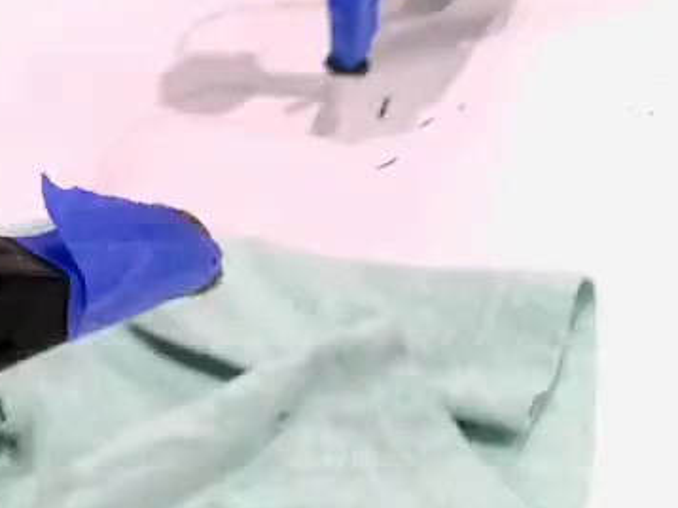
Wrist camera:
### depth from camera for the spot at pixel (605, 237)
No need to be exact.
240 millimeters

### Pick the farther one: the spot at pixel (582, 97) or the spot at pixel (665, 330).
the spot at pixel (582, 97)

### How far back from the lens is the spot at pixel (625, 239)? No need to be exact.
238 millimeters

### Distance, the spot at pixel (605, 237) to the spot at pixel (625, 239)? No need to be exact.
6 millimeters

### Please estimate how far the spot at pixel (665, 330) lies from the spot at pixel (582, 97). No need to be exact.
95 millimeters

